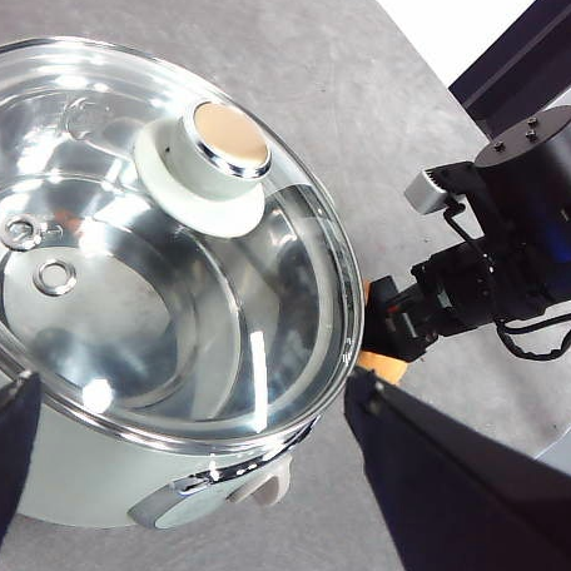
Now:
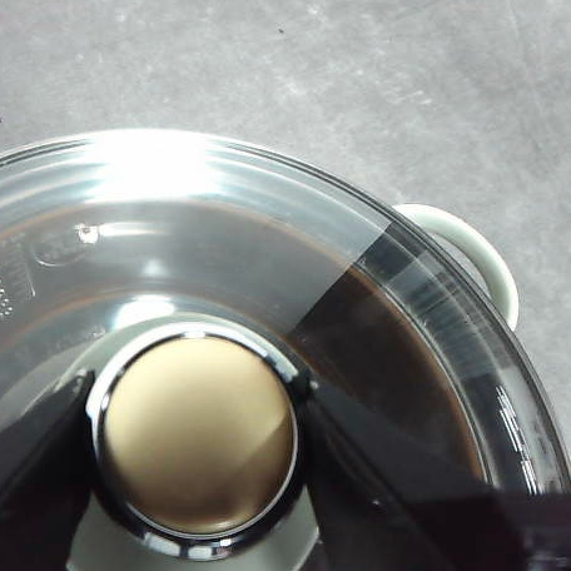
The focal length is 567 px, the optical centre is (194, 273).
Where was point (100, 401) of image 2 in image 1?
[194, 118]
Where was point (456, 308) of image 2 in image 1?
[312, 206]
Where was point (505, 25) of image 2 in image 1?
[333, 128]
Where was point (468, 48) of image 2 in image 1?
[310, 134]
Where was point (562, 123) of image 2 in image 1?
[360, 194]
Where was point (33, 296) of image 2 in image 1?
[82, 131]
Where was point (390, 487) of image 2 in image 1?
on the gripper
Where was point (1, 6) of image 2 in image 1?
out of view
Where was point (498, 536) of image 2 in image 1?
on the gripper
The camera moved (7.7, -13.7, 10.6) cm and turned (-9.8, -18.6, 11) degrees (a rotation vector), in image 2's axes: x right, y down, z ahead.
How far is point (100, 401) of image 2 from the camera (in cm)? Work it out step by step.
In image 1: (194, 118)
Lens distortion: small
Corrected for the turn = (194, 118) rotated by (9.8, 18.6, -11) degrees = (346, -19)
Disparity in y = -19 - 401 = -420 px
Pixels from centre = -19 - 273 = -292 px
Depth = (focal length * move down - pixels from centre * move ahead) / disparity = (567 * (-13.7) - (-292) * 10.6) / (-420) = (-7767.9 - (-3095.2)) / (-420) = -4672.7 / (-420) = 11.1 cm
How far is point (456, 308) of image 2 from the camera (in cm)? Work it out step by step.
In image 1: (312, 206)
Lens distortion: small
Corrected for the turn = (312, 206) rotated by (9.8, 18.6, -11) degrees = (506, 43)
Disparity in y = 43 - 308 = -265 px
Pixels from centre = 43 - 273 = -230 px
Depth = (focal length * move down - pixels from centre * move ahead) / disparity = (567 * (-13.7) - (-230) * 10.6) / (-265) = (-7767.9 - (-2438)) / (-265) = -5329.9 / (-265) = 20.1 cm
